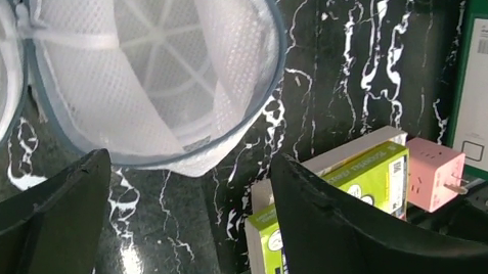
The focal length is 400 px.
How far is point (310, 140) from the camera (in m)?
0.415
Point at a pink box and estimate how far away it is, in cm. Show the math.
Pixel: (435, 165)
Edges: (435, 143), (435, 210)
Span in pixels = 210 - 143 = 67 px
Real span ≈ 7.8 cm
Depth = focal length × real span / span in pixels = 400 × 7.8 / 67 = 46.6 cm
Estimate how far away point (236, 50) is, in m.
0.227
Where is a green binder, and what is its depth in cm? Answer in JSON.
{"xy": [487, 116], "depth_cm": 47.8}
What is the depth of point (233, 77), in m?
0.238
